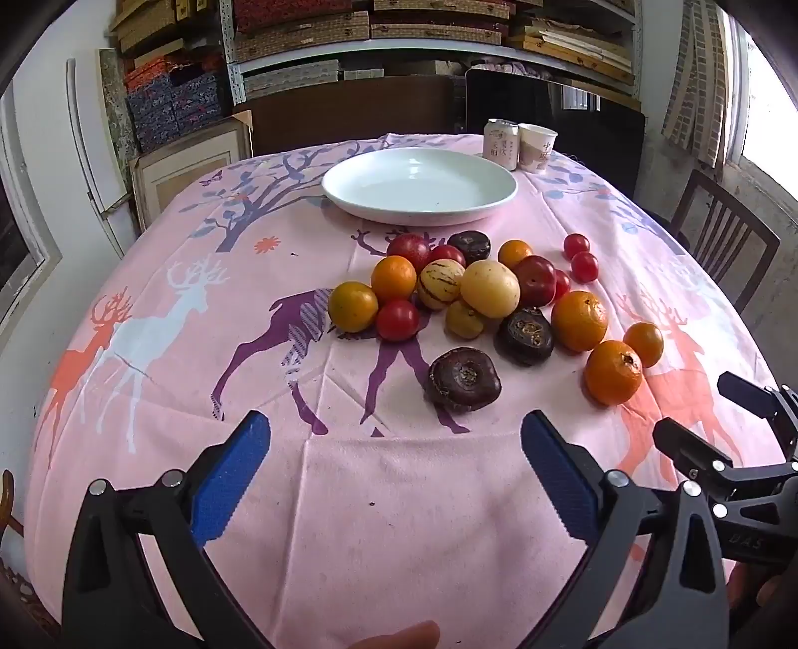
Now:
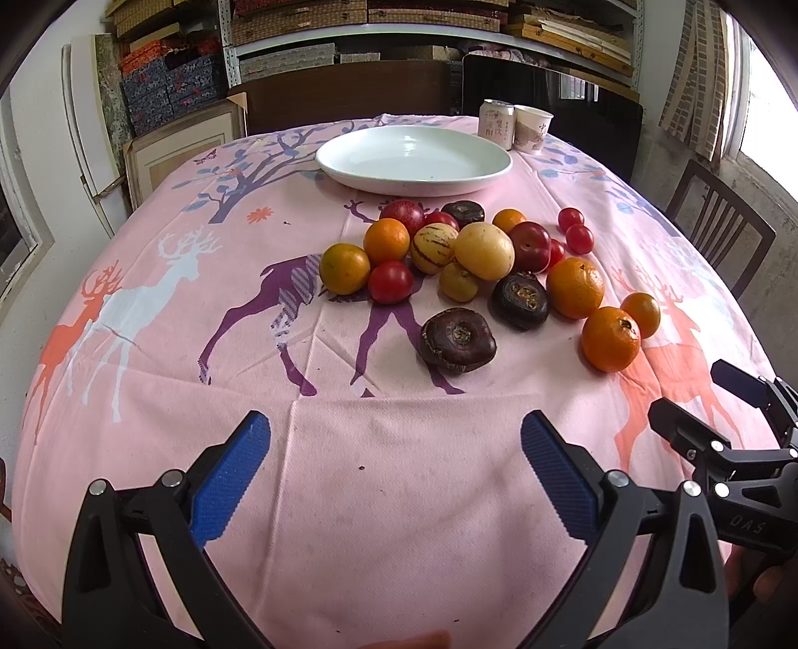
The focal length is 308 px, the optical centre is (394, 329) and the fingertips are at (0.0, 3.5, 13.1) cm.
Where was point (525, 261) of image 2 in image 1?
[531, 296]
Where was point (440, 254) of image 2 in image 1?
[446, 292]
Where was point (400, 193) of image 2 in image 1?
[406, 223]
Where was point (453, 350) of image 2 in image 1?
[459, 391]
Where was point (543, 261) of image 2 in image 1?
[548, 295]
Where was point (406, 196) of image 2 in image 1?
[412, 226]
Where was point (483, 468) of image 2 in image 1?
[486, 503]
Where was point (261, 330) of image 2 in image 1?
[272, 367]
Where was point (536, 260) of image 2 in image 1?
[542, 295]
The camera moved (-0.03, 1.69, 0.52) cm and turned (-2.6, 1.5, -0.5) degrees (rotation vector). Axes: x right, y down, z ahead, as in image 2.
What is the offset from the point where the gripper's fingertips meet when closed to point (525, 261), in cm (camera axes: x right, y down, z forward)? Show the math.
Match in image 1: (531, 296)
Lens distortion: too large to triangulate
Estimated depth ≈ 21.0 cm
Right of the camera ≈ 9.7 cm
Down from the camera ≈ -5.0 cm
Offset = (right, down, depth) − fingertips = (9.7, -5.0, 21.0) − (0.0, 3.5, 13.1) = (9.7, -8.5, 7.9) cm
Between the fingers? no
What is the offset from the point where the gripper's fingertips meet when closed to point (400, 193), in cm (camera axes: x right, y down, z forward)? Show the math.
Match in image 1: (406, 223)
Lens distortion: too large to triangulate
Estimated depth ≈ 29.5 cm
Right of the camera ≈ 0.6 cm
Down from the camera ≈ -13.9 cm
Offset = (right, down, depth) − fingertips = (0.6, -13.9, 29.5) − (0.0, 3.5, 13.1) = (0.6, -17.4, 16.4) cm
Between the fingers? no
